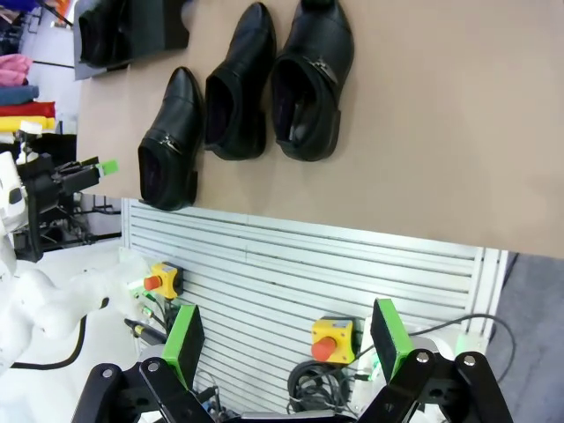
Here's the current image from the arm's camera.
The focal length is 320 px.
Looking through the camera, the surface at (x=515, y=384) is about 100.6 centimeters away.
The camera sees the surface at (x=553, y=142) at a depth of 29.0 centimeters.
Going straight from the surface at (x=434, y=24) to the surface at (x=553, y=142) covers 22.2 centimeters.
The z-distance from the camera to the surface at (x=324, y=359) is 53.4 centimeters.
The distance between the lens and the surface at (x=484, y=197) is 35.1 centimeters.
The range from the camera to the surface at (x=162, y=182) is 53.2 centimeters.
